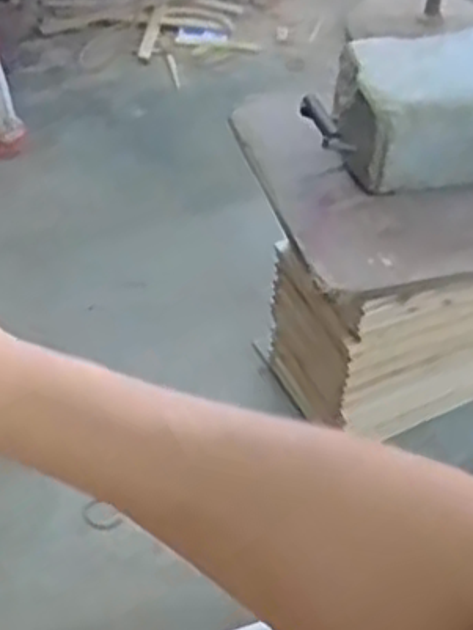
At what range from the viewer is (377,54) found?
1.24 metres

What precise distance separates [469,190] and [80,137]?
1016mm

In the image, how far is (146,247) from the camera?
6.653 ft

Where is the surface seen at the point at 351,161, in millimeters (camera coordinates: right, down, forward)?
(154, -202, 1293)

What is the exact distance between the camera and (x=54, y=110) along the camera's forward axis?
223.8 centimetres

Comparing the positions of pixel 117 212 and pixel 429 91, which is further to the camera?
pixel 117 212

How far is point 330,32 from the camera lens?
2.43 meters

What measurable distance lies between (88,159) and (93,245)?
17.4 centimetres

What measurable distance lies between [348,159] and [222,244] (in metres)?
0.73

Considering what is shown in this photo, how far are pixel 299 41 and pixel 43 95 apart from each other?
648mm

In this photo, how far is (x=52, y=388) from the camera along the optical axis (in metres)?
0.31

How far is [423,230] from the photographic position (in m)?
1.25

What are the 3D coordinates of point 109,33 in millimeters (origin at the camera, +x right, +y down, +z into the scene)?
(-302, -661, 2380)

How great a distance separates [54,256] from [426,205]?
3.264 ft

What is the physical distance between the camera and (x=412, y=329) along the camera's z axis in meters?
1.40

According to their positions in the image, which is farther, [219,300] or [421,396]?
[219,300]

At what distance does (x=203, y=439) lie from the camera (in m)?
0.30

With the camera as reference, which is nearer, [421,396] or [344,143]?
[344,143]

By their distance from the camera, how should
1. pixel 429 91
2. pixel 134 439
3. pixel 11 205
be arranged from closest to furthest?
pixel 134 439 → pixel 429 91 → pixel 11 205

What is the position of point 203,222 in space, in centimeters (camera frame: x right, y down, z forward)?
(-6.8, -18.8, 200.2)

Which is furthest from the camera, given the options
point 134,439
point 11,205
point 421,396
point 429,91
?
point 11,205

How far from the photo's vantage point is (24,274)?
2.04 m

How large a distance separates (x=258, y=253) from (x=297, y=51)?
67.3 cm
